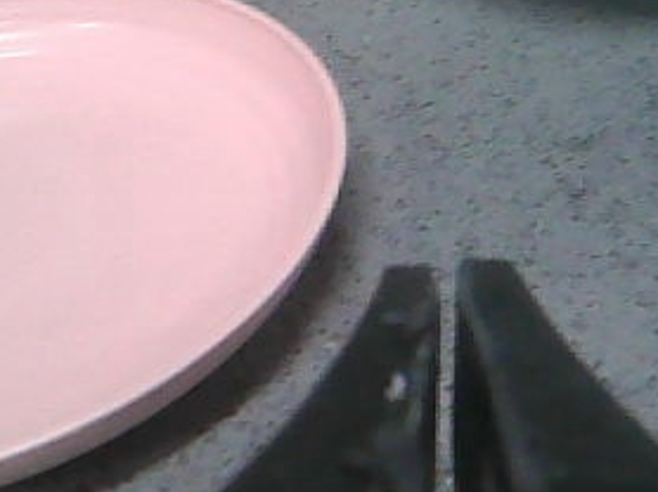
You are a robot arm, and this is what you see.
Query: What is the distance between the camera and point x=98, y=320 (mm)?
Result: Approximately 290 mm.
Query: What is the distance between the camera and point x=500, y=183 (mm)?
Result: Approximately 322 mm.
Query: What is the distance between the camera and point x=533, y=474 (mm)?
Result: Approximately 76 mm.
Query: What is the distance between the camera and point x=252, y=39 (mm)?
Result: Approximately 343 mm.
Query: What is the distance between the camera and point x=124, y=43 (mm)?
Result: Approximately 366 mm.
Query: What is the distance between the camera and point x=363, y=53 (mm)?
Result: Approximately 376 mm.
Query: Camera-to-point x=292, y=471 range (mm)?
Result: 77 mm from the camera.
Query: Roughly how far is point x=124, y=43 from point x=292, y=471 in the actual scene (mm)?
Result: approx 304 mm
